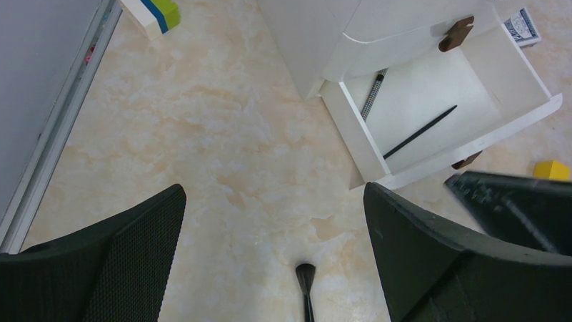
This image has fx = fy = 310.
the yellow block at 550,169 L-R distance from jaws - 364 mm to the right.
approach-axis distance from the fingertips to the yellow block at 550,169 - 159 mm.
